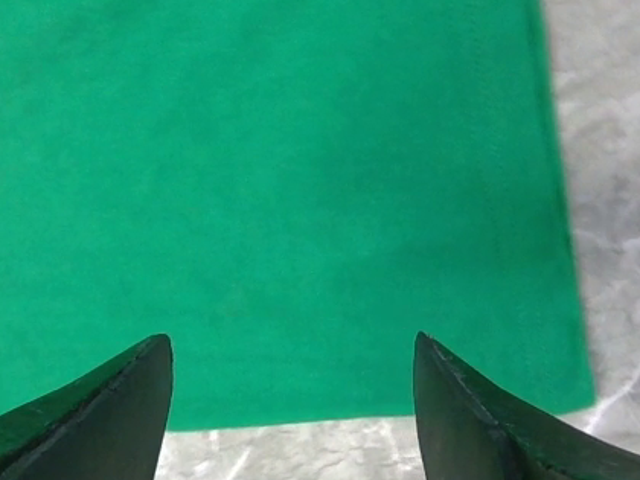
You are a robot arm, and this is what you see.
- which one is more distant the spot at pixel <354, 25> or the spot at pixel <419, 413>
= spot at pixel <354, 25>
- Checking: how far is the spot at pixel <480, 314> from the spot at pixel <419, 413> in millimeters? Just the number.
= 78
- how far apart the spot at pixel <354, 25> and the spot at pixel <38, 445>
In millimeters, please. Just the number.
= 155
- What's the z-distance of the spot at pixel <38, 445> from the camera in millimeters? Just the number.
= 80
- Say the depth of the spot at pixel <480, 314>. In millimeters, please. Just the number.
= 208
- Okay, the spot at pixel <374, 51> versus the spot at pixel <11, 177>: which one's closer to the camera?
= spot at pixel <374, 51>
